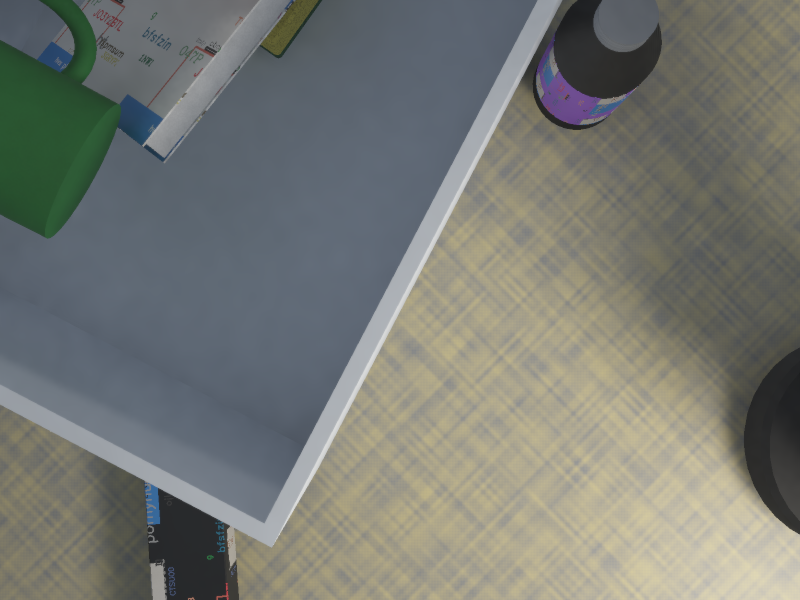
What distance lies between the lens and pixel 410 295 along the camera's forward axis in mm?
599

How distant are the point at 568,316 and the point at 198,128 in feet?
0.871

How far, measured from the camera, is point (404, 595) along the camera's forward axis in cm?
59.3

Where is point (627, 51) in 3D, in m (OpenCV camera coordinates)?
(0.116, -0.126, 0.476)

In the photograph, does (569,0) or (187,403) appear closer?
(187,403)

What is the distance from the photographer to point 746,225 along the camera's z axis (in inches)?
23.62

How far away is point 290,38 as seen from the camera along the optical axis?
59.1 cm

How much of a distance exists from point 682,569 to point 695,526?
1.12 inches

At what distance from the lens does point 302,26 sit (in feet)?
1.961

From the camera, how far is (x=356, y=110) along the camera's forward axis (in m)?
0.599

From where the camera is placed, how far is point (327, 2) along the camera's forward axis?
0.601 metres

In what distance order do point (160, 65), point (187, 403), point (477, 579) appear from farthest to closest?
point (477, 579), point (187, 403), point (160, 65)

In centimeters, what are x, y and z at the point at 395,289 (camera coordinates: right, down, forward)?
(-0.2, -0.4, 37.9)

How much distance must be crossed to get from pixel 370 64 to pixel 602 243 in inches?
7.40

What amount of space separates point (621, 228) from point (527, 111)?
0.096 meters

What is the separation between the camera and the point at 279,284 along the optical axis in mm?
596

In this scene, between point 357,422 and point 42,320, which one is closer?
point 42,320
